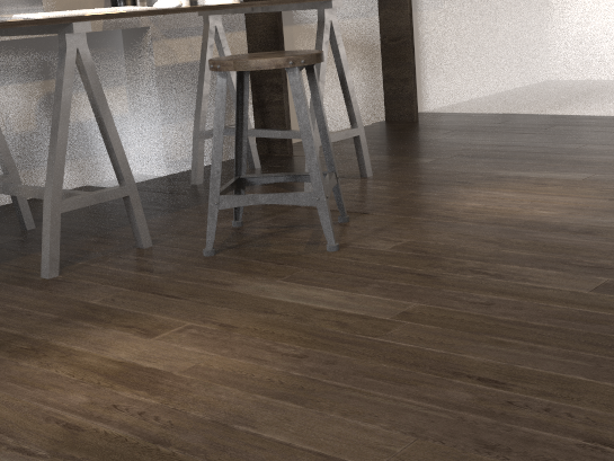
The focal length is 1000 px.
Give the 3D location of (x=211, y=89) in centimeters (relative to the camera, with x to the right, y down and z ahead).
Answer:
(-40, -59, 415)

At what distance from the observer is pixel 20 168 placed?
3702 mm

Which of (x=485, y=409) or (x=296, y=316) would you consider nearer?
(x=485, y=409)

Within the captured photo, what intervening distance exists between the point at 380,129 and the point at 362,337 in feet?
9.56

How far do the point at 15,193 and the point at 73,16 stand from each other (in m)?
0.62

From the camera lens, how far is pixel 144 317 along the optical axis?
2235 mm

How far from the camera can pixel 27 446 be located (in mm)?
1633

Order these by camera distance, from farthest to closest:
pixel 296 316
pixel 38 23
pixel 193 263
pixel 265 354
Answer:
pixel 193 263 → pixel 38 23 → pixel 296 316 → pixel 265 354

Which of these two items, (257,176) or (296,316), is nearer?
(296,316)

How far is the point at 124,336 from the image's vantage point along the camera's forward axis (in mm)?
2121

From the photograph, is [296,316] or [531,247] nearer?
[296,316]

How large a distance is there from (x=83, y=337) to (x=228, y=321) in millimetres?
303

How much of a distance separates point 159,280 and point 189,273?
0.28ft

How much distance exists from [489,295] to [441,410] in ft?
1.98

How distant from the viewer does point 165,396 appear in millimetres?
1784

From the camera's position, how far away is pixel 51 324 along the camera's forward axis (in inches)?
88.4

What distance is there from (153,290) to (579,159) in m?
1.87

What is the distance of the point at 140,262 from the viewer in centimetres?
271

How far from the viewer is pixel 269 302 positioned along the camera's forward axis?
7.45 feet

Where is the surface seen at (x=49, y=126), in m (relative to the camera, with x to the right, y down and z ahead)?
(-0.97, -0.39, 3.78)

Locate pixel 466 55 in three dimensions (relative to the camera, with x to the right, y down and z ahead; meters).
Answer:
(0.92, -1.00, 5.66)

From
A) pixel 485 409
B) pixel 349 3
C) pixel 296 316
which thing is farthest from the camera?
pixel 349 3

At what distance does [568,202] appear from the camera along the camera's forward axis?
118 inches
